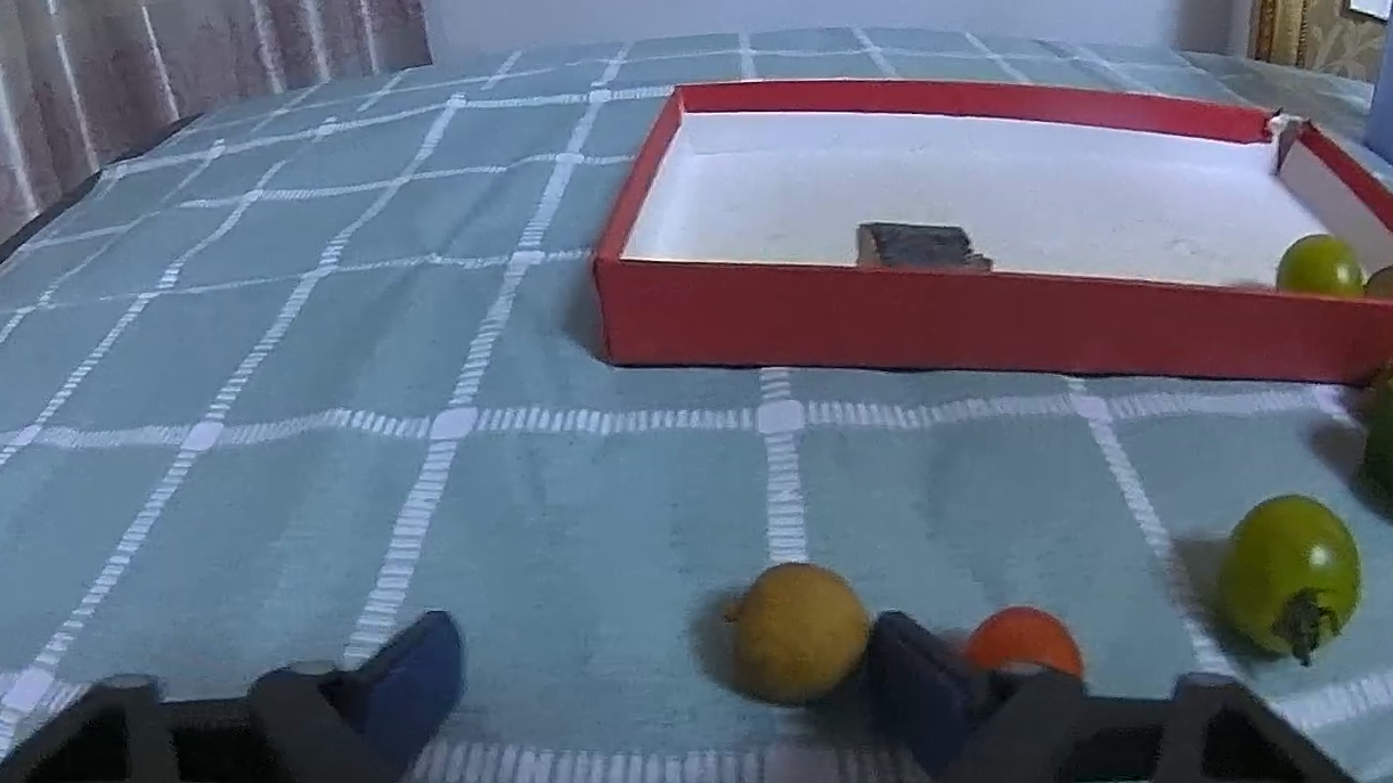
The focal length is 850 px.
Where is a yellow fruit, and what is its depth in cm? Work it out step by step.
Position in the image: (799, 622)
Endpoints: (742, 687), (846, 582)
Apparent size = √((846 − 742)² + (687 − 582)²) = 148 px
Real size ≈ 2.7 cm
Depth = focal length × real size / apparent size = 850 × 2.7 / 148 = 15.5 cm
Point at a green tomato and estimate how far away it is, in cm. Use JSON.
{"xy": [1293, 555], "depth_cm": 13.1}
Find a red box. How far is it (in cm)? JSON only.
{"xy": [1147, 221], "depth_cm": 29.9}
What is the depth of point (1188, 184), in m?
0.324
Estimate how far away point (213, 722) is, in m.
0.085
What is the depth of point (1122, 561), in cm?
16.9
